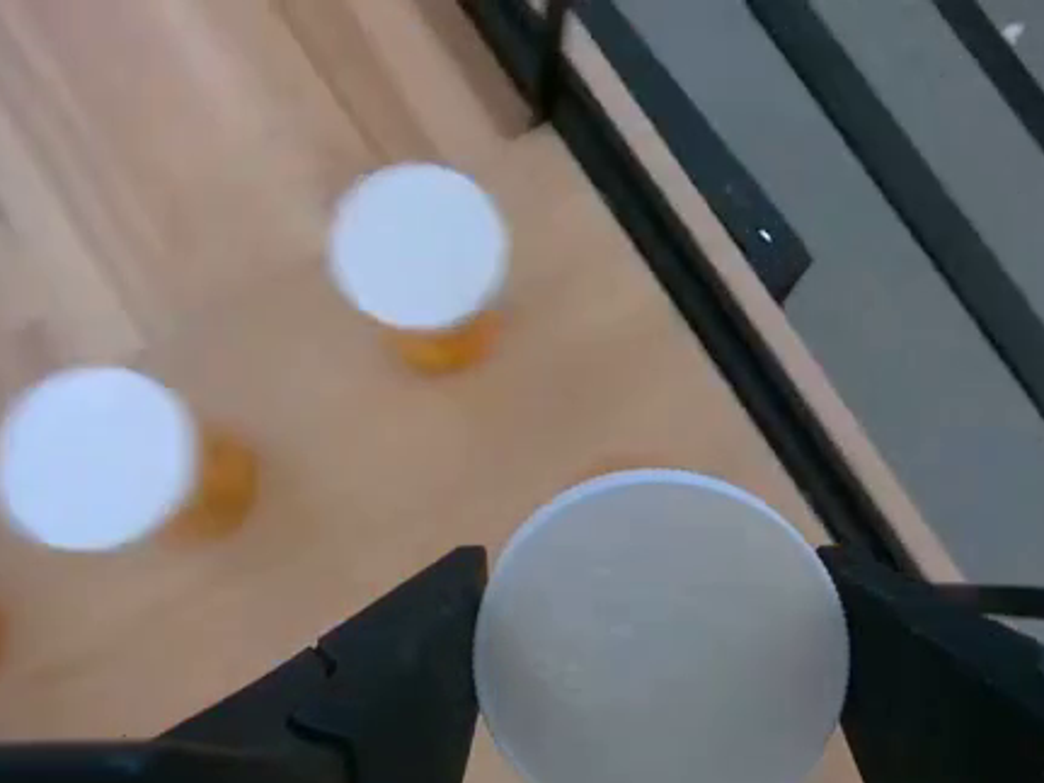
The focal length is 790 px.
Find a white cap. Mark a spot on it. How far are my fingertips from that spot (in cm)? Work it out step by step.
Where the fingertips would meet: pixel (662, 575), depth ≈ 10.9 cm
White cap: pixel (93, 456), depth ≈ 19.1 cm
Forward = object depth − fingertip depth = 19.1 − 10.9 = 8.2 cm
Right of the fingertips ≈ -13.0 cm
Down from the fingertips ≈ -1.5 cm
Total distance = √(forward² + right² + down²) = √(8.2² + (-13.0)² + (-1.5)²) = 15.4 cm
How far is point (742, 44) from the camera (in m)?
1.303
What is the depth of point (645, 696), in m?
0.093
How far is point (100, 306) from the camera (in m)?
0.305
